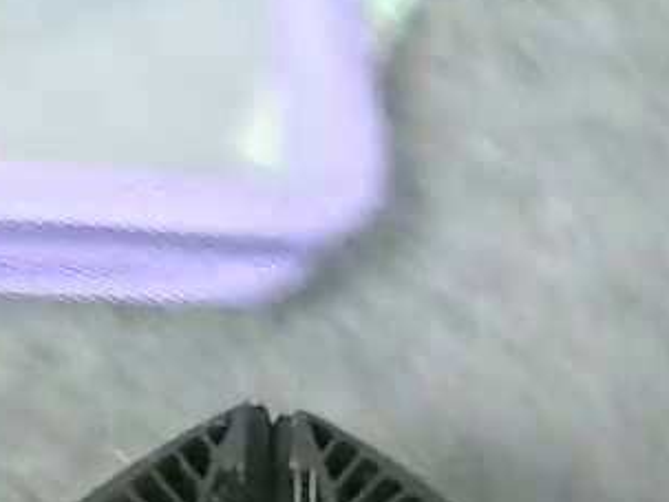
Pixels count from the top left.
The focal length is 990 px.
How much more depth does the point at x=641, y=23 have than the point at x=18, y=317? Roughly 0.057 meters.
